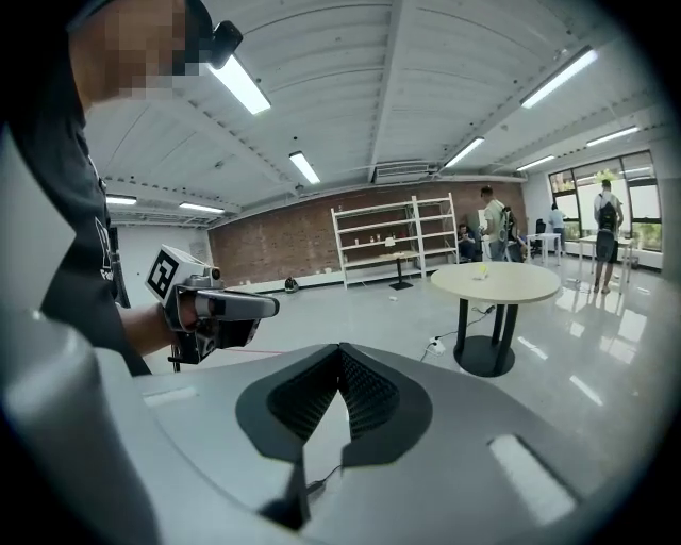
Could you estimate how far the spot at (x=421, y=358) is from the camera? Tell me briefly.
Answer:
Somewhere near 1.29 metres.
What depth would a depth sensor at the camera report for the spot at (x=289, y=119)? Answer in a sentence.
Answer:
It's roughly 1.66 metres from the lens.
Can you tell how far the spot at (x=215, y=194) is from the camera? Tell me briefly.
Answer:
Roughly 3.16 metres.
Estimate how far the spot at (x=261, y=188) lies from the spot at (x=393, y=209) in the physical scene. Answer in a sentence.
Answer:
It's about 3.53 metres.
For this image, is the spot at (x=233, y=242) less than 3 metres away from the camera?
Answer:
no
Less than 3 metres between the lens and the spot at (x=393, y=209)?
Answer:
no
